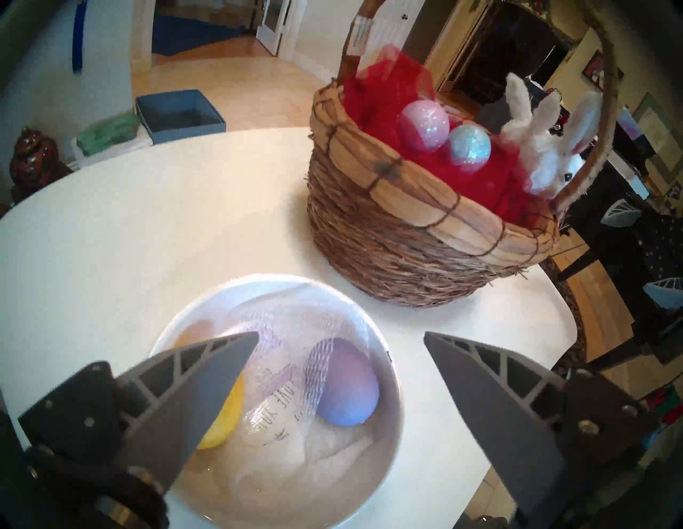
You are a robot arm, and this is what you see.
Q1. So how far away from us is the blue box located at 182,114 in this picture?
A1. 47.2 inches

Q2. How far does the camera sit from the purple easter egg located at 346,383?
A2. 5.8 inches

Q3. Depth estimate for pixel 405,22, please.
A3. 99.4 inches

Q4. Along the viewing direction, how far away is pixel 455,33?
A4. 126.2 inches

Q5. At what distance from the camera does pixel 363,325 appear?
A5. 6.5 inches

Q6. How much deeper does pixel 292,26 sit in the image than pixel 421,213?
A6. 90.4 inches

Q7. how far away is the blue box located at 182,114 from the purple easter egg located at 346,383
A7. 62.3 inches

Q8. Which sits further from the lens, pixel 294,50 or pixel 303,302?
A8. pixel 294,50

